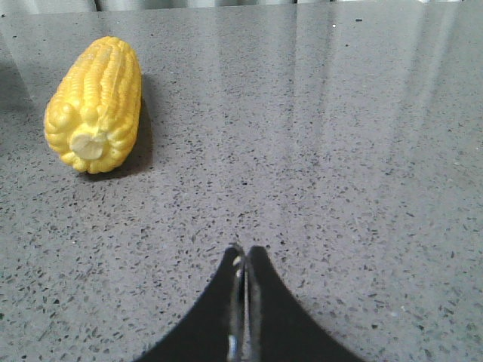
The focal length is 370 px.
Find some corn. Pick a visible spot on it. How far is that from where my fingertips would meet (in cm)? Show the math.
Where the fingertips would meet: pixel (246, 273), depth ≈ 11.7 cm
Corn: pixel (95, 102), depth ≈ 20.1 cm
Ahead = object depth − fingertip depth = 20.1 − 11.7 = 8.4 cm
Right of the fingertips ≈ -8.1 cm
Down from the fingertips ≈ -7.0 cm
Total distance = √(ahead² + right² + down²) = √(8.4² + (-8.1)² + (-7.0)²) = 13.6 cm
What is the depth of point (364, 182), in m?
0.21
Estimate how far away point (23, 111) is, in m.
0.30
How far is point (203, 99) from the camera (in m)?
0.31
